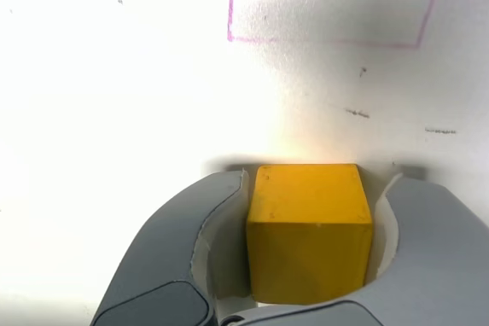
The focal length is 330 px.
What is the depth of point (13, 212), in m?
0.177
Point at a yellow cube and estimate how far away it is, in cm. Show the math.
Location: (308, 233)
Endpoints: (247, 234), (372, 234)
Size in the image = 372 - 247 = 125 px
Real size: about 4.0 cm
Depth = focal length * real size / size in the image = 330 * 4.0 / 125 = 10.6 cm
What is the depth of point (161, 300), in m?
0.072
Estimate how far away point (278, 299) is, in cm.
12.5
